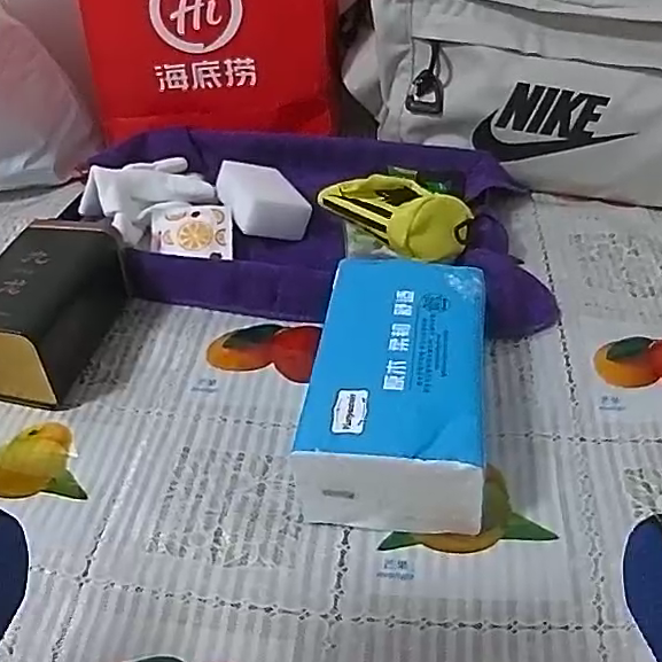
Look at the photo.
Working up from the photo's lower edge, would the blue tissue pack seen at (398, 389) be met later than the small orange-print packet seen at (188, 232)?

no

First claim: the blue tissue pack seen at (398, 389) is nearer the camera than the white sponge block seen at (266, 197). Second claim: the white sponge block seen at (266, 197) is nearer the camera than the blue tissue pack seen at (398, 389). Which is false, the first claim or the second claim?

the second claim

Explaining to a person looking back at the camera: is the blue tissue pack seen at (398, 389) on their right or left relative to the white sponge block seen at (266, 197)?

left

Which side of the small orange-print packet seen at (188, 232) is the inner side, facing the blue tissue pack seen at (398, 389), in the image, right or left?

right

